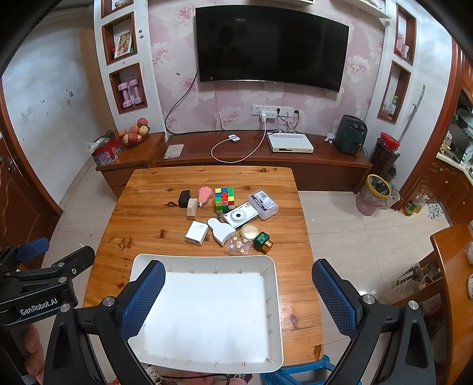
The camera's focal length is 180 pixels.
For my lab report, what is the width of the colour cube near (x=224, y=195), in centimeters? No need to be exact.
roughly 5 centimeters
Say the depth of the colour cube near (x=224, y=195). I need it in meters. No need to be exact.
roughly 0.50 meters
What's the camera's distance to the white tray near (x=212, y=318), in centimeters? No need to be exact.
roughly 35 centimeters
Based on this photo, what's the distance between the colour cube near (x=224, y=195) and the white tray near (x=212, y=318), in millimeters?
roughly 319 millimeters
